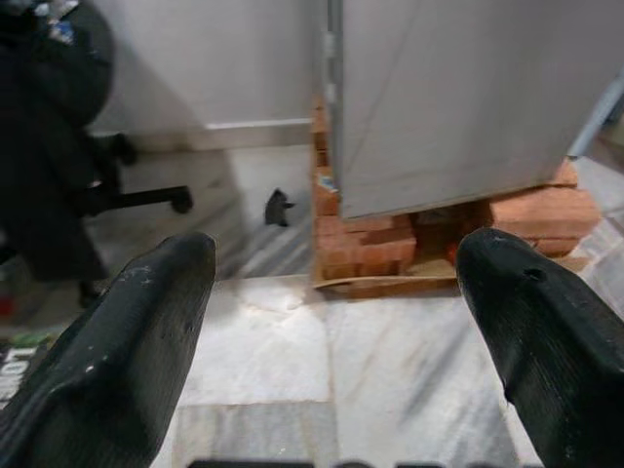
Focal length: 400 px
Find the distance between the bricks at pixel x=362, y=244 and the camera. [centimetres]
Roughly 84.3 cm.
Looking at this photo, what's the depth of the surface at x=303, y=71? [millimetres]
1053 mm.
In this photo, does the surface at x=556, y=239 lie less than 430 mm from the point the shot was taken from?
no
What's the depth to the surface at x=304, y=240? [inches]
39.6 in.
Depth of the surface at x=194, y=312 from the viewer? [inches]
It's about 3.4 in away.
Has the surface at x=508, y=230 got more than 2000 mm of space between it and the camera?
no
